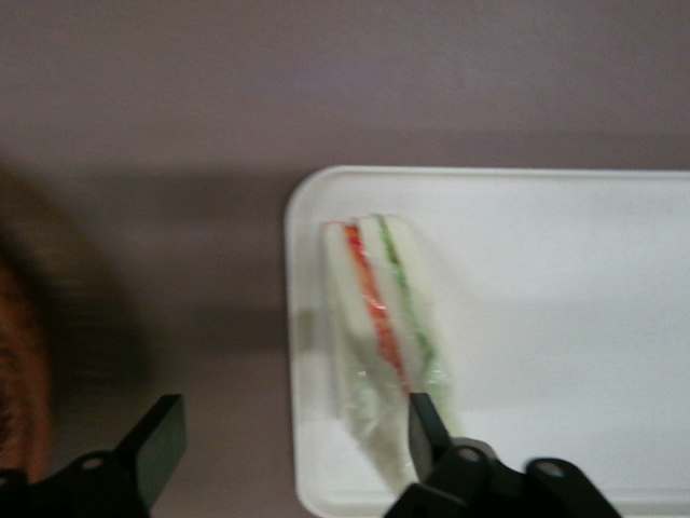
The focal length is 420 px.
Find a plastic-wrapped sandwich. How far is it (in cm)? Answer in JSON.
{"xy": [389, 358], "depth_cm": 22.4}
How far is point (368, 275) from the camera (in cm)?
24.5
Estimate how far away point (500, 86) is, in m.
0.23
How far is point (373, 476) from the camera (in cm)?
31.7
